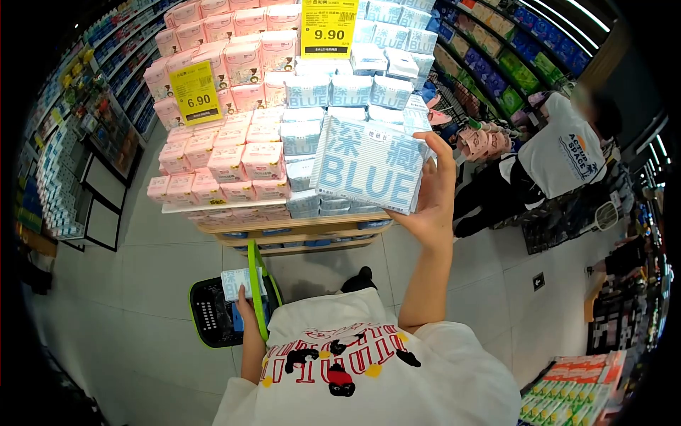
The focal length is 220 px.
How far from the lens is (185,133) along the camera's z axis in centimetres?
51.1

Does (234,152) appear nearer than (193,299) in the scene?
Yes

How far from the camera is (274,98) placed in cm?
56.2

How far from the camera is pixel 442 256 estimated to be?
292mm

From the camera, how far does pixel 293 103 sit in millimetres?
535

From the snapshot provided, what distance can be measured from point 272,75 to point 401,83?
1.241 feet

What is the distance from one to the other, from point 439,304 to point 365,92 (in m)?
0.55

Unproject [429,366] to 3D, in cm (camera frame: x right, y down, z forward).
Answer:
(9.8, 18.6, 20.5)

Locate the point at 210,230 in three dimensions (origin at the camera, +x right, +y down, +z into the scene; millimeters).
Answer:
(-615, 71, 830)

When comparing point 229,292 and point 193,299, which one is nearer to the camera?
point 229,292

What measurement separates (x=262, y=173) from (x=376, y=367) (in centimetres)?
49.8

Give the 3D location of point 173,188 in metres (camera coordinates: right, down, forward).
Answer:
(-0.555, -0.083, 0.521)

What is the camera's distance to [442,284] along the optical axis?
325 millimetres

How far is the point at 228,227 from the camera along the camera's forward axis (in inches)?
33.57

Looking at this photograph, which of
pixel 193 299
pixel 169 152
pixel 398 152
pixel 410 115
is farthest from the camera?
pixel 193 299

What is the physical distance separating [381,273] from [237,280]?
1082 millimetres

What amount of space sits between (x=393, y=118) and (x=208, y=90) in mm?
550

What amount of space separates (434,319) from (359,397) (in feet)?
0.74

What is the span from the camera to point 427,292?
327 mm

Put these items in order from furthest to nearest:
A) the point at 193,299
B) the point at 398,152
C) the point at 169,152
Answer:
1. the point at 193,299
2. the point at 169,152
3. the point at 398,152

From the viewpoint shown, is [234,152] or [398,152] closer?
[398,152]

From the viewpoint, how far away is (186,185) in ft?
1.73

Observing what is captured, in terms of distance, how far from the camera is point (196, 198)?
1.837ft
